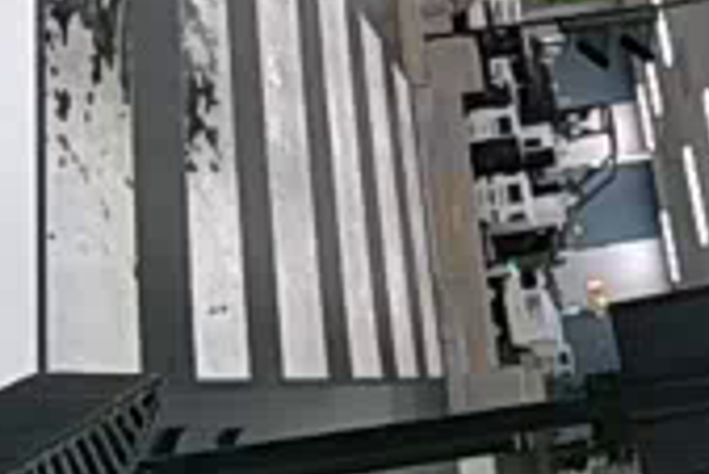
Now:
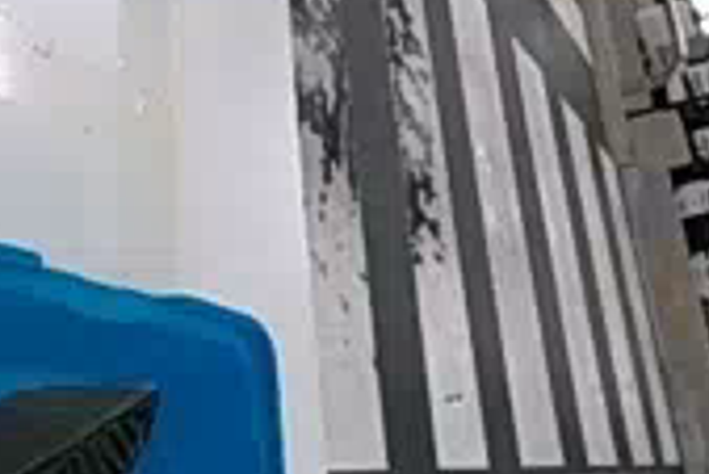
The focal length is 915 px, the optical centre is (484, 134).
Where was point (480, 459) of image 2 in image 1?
[241, 371]
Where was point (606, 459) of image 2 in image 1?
[370, 371]
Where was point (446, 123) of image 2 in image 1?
[235, 30]
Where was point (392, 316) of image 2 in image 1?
[158, 225]
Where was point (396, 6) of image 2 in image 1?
out of view
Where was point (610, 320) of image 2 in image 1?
[388, 238]
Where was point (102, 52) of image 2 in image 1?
out of view
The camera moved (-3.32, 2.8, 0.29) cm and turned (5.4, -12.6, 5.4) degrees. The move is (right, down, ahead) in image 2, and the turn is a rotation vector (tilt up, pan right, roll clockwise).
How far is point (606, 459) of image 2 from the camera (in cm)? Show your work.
In image 1: (370, 371)
Lens distortion: small
Without the rotation = (370, 371) rotated by (-5.4, 12.6, -5.4) degrees = (599, 466)
Parallax in x = 599 − 606 = -7 px, too small to triangulate
Estimated depth ≈ 438.7 cm
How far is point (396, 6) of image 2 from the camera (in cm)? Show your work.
In image 1: out of view, so can't triangulate
Estimated depth ≈ 332.8 cm
